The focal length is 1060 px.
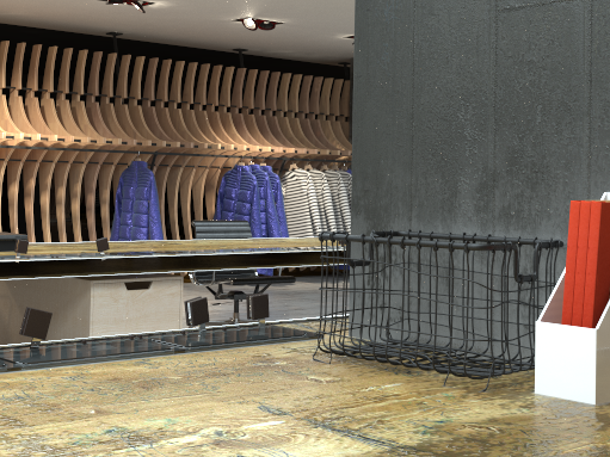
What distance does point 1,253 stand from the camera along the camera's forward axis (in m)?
5.25

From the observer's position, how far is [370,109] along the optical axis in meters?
2.68

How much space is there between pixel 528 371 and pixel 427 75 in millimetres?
732

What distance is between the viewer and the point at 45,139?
10.1 meters

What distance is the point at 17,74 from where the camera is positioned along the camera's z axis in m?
10.6

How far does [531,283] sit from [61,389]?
3.10ft

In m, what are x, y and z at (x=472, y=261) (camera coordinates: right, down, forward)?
(0.37, 0.07, 2.42)

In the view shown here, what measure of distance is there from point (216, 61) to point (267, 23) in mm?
4705

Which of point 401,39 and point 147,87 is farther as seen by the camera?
point 147,87

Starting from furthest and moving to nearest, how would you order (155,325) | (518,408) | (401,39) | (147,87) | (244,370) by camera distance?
(147,87) → (155,325) → (401,39) → (244,370) → (518,408)

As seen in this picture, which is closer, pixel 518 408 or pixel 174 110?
pixel 518 408

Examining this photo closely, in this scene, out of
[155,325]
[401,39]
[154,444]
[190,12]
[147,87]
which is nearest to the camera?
[154,444]

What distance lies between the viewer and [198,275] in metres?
7.44

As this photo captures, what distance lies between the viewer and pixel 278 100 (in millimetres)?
13127

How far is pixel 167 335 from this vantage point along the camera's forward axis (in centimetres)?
259

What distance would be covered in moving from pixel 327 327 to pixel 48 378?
102 centimetres

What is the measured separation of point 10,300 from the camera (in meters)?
5.84

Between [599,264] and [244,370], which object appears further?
[244,370]

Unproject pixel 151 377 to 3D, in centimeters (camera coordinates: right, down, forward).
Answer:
(-30, 29, 209)

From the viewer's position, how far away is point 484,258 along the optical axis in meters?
2.43

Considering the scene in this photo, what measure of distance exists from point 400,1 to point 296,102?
1063 cm

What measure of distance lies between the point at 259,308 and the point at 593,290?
1.01m

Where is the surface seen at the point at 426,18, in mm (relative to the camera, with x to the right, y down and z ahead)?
(293, -506, 2538)
